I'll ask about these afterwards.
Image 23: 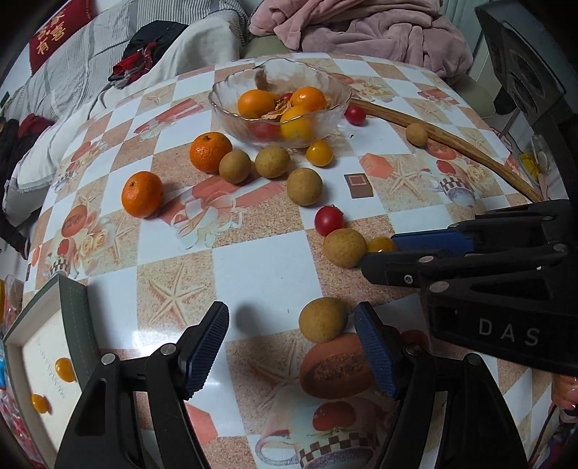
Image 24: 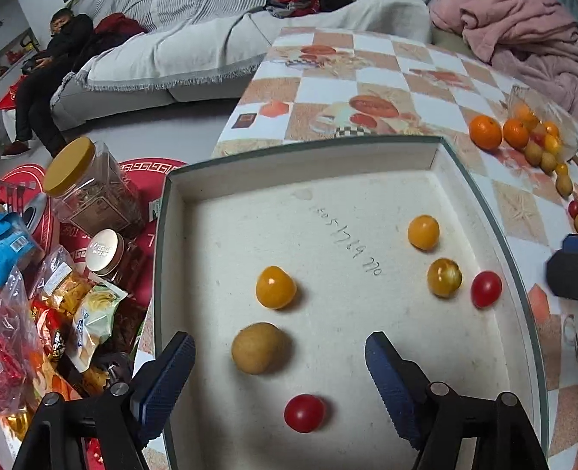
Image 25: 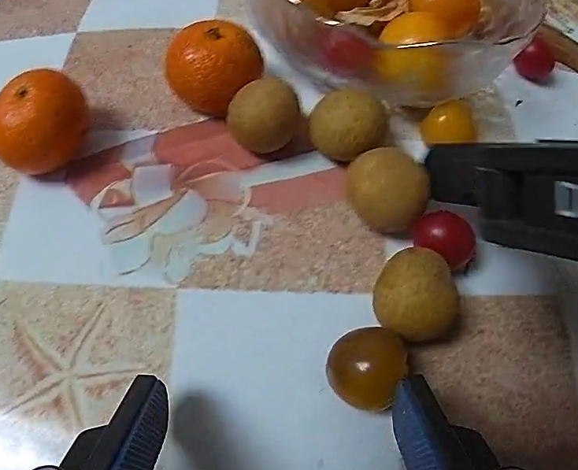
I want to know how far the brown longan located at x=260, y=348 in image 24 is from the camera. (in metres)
0.115 m.
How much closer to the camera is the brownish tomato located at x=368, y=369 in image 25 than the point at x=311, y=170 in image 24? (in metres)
0.062 m.
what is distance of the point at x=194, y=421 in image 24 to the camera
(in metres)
0.111 m.
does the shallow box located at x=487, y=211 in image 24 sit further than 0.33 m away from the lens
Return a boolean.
False
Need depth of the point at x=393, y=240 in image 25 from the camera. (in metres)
0.159 m.
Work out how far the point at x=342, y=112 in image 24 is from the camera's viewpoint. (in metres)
0.239 m.
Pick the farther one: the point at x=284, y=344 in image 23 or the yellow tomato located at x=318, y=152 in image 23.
The yellow tomato located at x=318, y=152 in image 23.
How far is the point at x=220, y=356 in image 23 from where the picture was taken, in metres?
0.118 m.
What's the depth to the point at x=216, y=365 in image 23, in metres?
0.116 m.
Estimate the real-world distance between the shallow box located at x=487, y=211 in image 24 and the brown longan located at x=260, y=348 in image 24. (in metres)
0.164 m.
